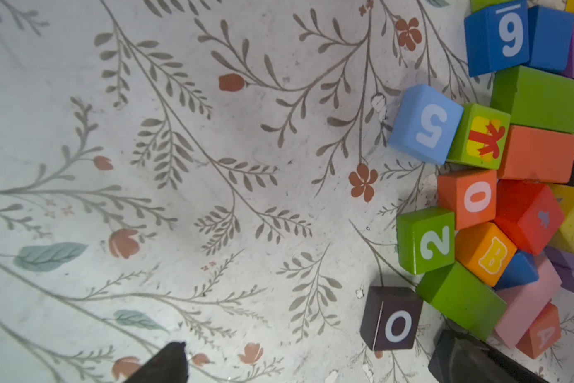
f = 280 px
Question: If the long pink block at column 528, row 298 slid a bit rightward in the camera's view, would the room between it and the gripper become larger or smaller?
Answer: larger

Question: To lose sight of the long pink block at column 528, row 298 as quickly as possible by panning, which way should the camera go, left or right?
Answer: left

